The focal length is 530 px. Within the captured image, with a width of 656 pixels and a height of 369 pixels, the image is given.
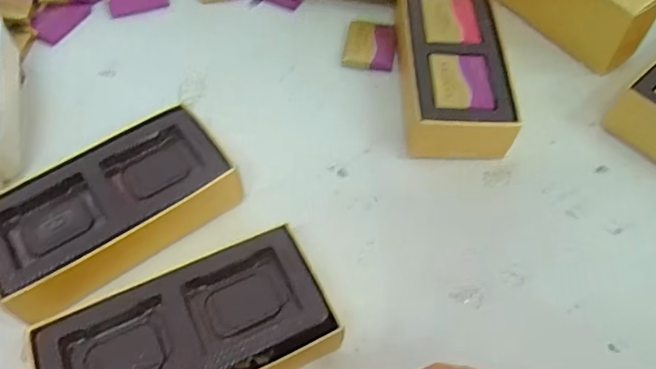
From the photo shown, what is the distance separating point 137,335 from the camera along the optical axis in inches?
8.39

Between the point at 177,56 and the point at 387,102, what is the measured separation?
13.9 centimetres

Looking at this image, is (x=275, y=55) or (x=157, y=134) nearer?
(x=157, y=134)

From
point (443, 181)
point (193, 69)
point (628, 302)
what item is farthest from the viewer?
point (193, 69)

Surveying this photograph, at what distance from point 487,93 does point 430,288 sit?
0.109m

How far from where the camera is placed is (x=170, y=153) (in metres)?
0.263

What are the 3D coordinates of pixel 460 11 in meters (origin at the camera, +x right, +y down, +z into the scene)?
(0.079, -0.104, 0.317)

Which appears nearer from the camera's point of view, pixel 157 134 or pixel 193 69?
pixel 157 134

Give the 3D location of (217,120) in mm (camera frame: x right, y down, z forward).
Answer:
(-65, -38, 312)

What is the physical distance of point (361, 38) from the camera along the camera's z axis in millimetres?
343

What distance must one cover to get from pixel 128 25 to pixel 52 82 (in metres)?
0.067

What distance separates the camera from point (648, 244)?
0.268 meters

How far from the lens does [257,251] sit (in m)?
0.228

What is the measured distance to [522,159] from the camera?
29.6 cm

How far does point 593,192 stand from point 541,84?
77mm

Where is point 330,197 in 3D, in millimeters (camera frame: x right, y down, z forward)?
(1, 7, 283)

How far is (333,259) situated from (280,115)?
0.101 m

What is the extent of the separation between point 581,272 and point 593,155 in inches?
2.96

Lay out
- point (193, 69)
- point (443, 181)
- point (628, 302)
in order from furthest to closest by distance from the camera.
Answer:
point (193, 69) > point (443, 181) > point (628, 302)

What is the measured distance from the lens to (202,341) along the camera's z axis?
210 millimetres

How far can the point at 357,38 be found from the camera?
0.344m

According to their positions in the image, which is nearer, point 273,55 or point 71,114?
point 71,114

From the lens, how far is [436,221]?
27.3cm
